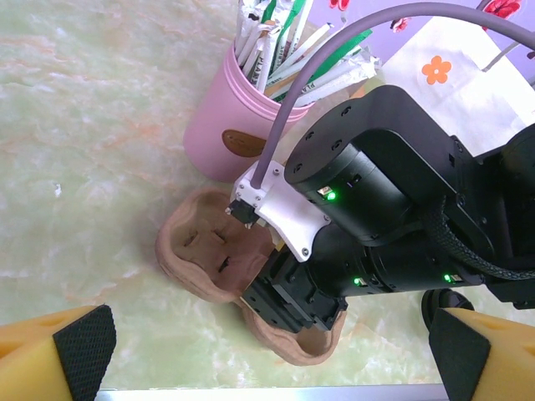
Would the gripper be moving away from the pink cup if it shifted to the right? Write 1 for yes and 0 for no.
1
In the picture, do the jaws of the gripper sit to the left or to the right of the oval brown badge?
right
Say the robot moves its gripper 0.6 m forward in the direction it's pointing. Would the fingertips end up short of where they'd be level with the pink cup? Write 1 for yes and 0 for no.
0
